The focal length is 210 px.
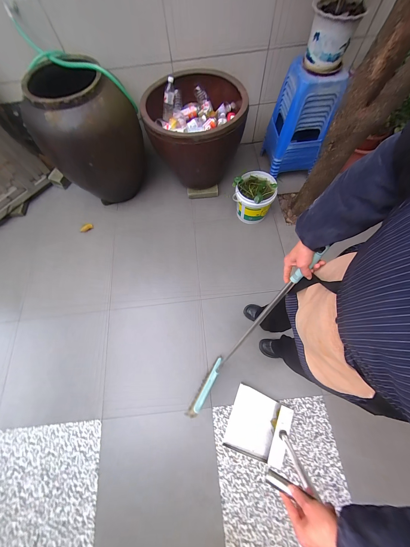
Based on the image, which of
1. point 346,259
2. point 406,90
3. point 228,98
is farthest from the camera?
point 228,98

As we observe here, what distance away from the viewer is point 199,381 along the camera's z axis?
117.8cm

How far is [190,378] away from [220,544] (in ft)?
2.176

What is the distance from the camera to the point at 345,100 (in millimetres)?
892

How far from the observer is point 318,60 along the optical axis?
3.499 feet

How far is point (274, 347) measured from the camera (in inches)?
44.69

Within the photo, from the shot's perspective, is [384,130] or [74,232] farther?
[74,232]

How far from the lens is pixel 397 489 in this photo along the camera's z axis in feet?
3.001

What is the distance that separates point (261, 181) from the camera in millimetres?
1395

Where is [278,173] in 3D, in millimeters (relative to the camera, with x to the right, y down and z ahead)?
(533, -729, 1521)

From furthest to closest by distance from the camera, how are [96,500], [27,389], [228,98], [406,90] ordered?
[228,98] > [27,389] > [96,500] > [406,90]

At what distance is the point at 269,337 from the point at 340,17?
1566mm

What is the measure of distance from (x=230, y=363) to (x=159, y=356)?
41.7 cm

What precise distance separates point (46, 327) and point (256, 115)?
2080 mm

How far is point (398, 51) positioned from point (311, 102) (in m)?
0.518

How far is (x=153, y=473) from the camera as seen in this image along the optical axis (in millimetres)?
1027

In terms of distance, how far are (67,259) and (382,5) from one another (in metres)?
2.434

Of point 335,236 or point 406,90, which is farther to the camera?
point 406,90

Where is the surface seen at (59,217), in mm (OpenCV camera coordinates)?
(-1133, -435, 1624)

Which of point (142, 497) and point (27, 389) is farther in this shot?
point (27, 389)

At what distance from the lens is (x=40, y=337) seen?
49.72 inches

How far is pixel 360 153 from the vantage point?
52.21 inches

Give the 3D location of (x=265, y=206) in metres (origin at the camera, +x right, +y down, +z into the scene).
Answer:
(0.379, -0.423, 1.316)
